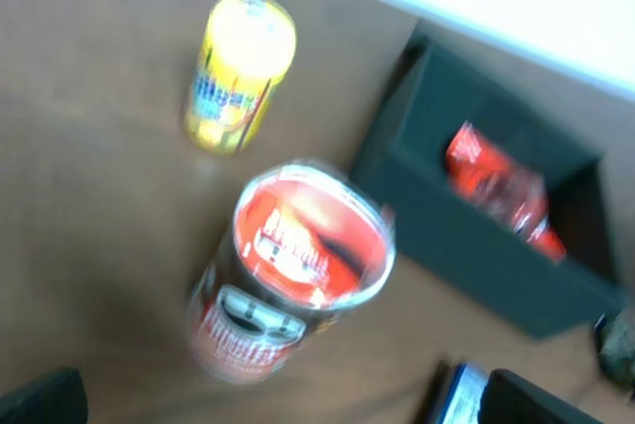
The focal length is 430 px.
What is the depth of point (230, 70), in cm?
26.1
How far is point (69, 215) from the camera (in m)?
0.246
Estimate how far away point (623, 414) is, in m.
0.345
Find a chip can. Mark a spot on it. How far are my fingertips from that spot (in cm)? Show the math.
Where the fingertips would meet: pixel (275, 390), depth ~ 9.5 cm
Chip can: pixel (300, 264), depth ~ 17.4 cm
Forward = object depth - fingertip depth = 17.4 - 9.5 = 7.9 cm
Right of the fingertips ~ 0.9 cm
Down from the fingertips ~ -2.3 cm
Distance = sqrt(forward**2 + right**2 + down**2) = sqrt(7.9**2 + 0.9**2 + (-2.3)**2) = 8.3 cm
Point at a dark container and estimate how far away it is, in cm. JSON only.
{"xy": [548, 296], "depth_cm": 30.5}
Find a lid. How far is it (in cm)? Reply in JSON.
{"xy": [312, 236], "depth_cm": 19.8}
